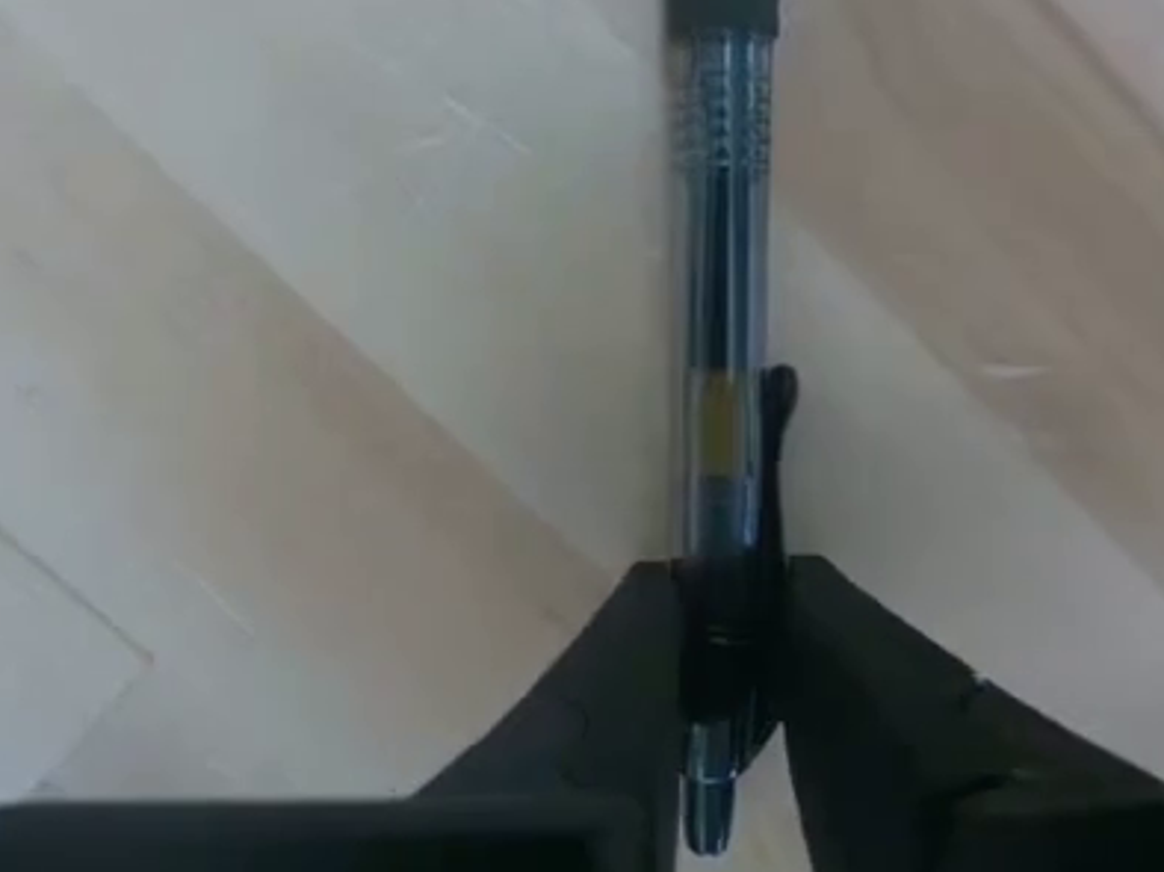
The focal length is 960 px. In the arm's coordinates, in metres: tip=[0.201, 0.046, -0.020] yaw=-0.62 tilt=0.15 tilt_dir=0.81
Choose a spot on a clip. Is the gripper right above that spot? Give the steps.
Clip: pixel (778, 424)
Spot straight below the gripper: (729, 592)
Error right in the image ~ 0.004 m
Error up in the image ~ 0.020 m
Image right, in the arm's axes = (cos(yaw), sin(yaw)) = (cos(-0.62), sin(-0.62)) = (0.814, -0.581)
Image up, in the arm's axes = (-sin(yaw), cos(yaw)) = (0.581, 0.814)
Move = error right * image right + error up * image up = 0.004 * (0.814, -0.581) + 0.020 * (0.581, 0.814) = (0.015, 0.014) m
Goal = tip + move = (0.201, 0.046) + (0.015, 0.014) = (0.216, 0.060) m
Distance to move = sqrt(0.015**2 + 0.014**2) = 0.021 m
Lined up (within 0.02 m)? 0.021 >= 0.02, so no
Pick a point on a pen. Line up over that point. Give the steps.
Pen: pixel (716, 338)
Spot straight below the gripper: (729, 592)
Error right in the image ~ -0.003 m
Error up in the image ~ 0.030 m
Image right, in the arm's axes = (cos(yaw), sin(yaw)) = (cos(-0.62), sin(-0.62)) = (0.814, -0.581)
Image up, in the arm's axes = (-sin(yaw), cos(yaw)) = (0.581, 0.814)
Move = error right * image right + error up * image up = -0.003 * (0.814, -0.581) + 0.030 * (0.581, 0.814) = (0.015, 0.026) m
Goal = tip + move = (0.201, 0.046) + (0.015, 0.026) = (0.216, 0.072) m
Distance to move = sqrt(0.015**2 + 0.026**2) = 0.030 m
Already lined up (within 0.02 m)? 0.030 >= 0.02, so no
